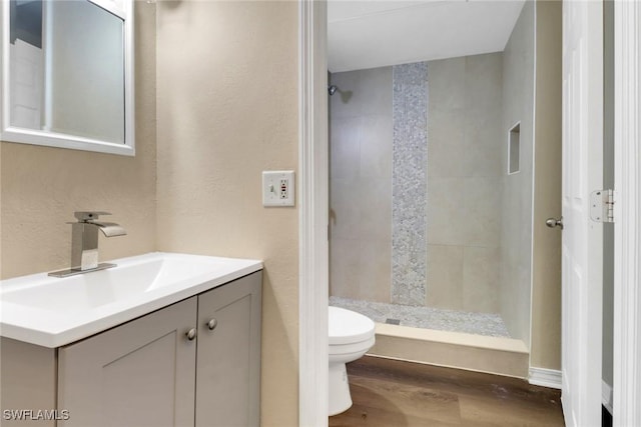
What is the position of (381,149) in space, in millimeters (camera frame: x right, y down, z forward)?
(560, -593, 3176)

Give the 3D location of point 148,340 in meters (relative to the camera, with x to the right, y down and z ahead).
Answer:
(-0.37, 0.28, 0.74)

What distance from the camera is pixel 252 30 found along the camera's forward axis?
1.21 meters

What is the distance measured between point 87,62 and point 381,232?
257 cm

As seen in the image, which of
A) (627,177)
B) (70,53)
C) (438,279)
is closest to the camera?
(627,177)

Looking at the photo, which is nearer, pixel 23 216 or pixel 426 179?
pixel 23 216

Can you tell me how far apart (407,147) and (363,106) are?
0.58 meters

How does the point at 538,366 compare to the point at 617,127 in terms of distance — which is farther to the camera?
the point at 538,366

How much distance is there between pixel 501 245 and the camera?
2818 mm

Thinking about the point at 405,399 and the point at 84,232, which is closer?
the point at 84,232

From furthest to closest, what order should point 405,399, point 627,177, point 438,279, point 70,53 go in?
1. point 438,279
2. point 405,399
3. point 70,53
4. point 627,177

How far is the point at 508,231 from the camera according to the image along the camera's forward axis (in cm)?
259

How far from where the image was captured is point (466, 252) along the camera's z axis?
9.68ft

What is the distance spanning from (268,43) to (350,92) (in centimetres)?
221

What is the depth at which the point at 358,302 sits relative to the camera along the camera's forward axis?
3.25 metres

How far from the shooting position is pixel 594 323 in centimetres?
107

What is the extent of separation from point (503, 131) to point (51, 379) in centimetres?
305

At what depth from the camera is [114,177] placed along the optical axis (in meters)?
1.20

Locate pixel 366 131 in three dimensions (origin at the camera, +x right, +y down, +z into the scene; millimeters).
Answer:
(427, -770, 3221)

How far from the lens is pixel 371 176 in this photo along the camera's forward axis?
321cm

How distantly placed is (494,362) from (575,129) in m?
1.42

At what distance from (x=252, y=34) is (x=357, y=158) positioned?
7.02ft

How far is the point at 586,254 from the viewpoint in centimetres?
107
